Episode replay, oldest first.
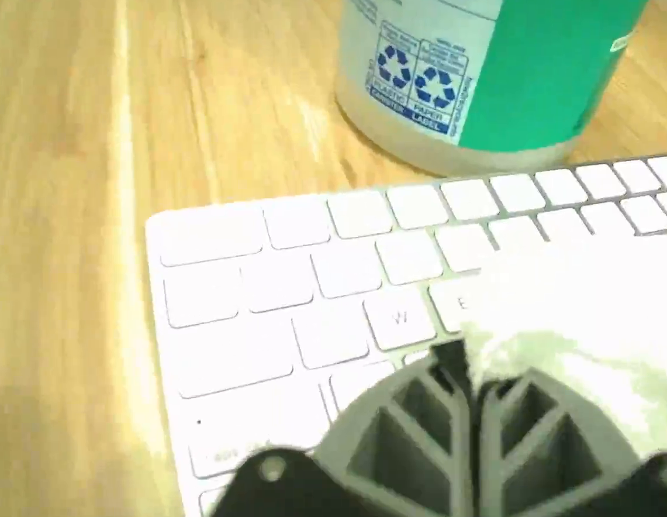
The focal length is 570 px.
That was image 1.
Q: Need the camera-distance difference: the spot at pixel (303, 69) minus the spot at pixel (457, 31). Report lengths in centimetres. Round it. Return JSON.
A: {"estimate_cm": 8}
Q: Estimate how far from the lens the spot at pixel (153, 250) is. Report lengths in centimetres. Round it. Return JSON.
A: {"estimate_cm": 16}
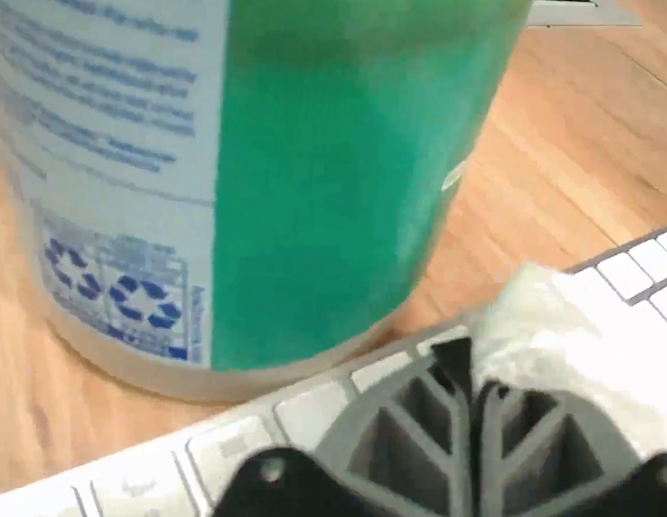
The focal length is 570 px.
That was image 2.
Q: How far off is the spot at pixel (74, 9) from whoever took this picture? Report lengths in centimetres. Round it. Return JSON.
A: {"estimate_cm": 7}
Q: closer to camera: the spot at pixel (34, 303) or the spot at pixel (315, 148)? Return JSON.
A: {"estimate": "spot at pixel (315, 148)"}
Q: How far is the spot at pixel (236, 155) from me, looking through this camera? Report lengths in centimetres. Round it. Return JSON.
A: {"estimate_cm": 8}
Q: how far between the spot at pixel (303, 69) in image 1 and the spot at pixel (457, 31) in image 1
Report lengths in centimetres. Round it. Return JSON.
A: {"estimate_cm": 10}
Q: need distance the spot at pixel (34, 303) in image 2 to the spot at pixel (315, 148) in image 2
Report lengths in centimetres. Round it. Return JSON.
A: {"estimate_cm": 10}
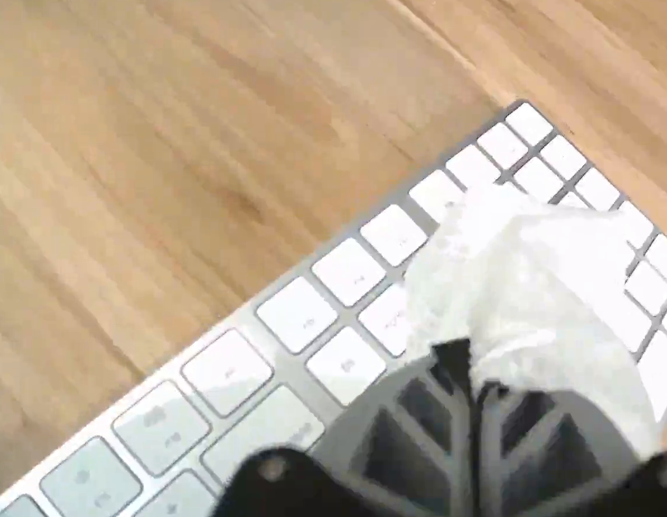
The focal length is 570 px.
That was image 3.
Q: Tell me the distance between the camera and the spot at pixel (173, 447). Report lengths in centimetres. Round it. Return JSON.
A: {"estimate_cm": 13}
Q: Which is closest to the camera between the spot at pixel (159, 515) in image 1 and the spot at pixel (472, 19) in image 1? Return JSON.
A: {"estimate": "spot at pixel (159, 515) in image 1"}
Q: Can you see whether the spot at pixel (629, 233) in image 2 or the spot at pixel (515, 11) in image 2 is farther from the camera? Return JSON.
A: {"estimate": "spot at pixel (629, 233) in image 2"}
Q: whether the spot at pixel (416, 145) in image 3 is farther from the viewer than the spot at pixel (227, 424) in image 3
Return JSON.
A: {"estimate": true}
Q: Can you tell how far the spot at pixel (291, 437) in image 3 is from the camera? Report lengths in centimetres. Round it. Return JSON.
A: {"estimate_cm": 14}
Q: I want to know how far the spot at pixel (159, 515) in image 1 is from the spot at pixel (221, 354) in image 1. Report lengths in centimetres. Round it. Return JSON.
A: {"estimate_cm": 4}
